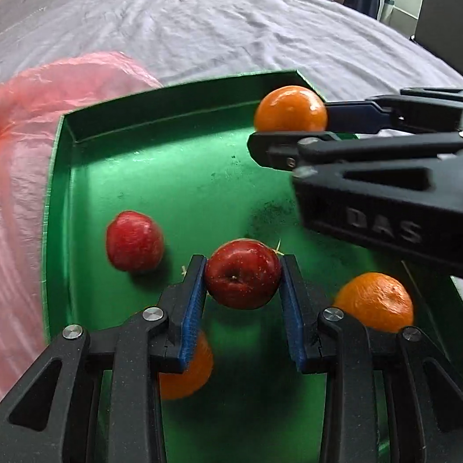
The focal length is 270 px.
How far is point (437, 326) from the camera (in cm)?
12.8
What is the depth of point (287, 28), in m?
0.371
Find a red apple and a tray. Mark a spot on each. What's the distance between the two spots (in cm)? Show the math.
Red apple: at (242, 274), depth ≈ 9.9 cm
Tray: at (167, 155), depth ≈ 20.5 cm
Offset in the image plane ≈ 8.4 cm
Depth offset = 20.5 - 9.9 = 10.6 cm
Distance = sqrt(offset in the image plane^2 + depth offset^2) = sqrt(8.4^2 + 10.6^2) = 13.5 cm
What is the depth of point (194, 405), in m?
0.107
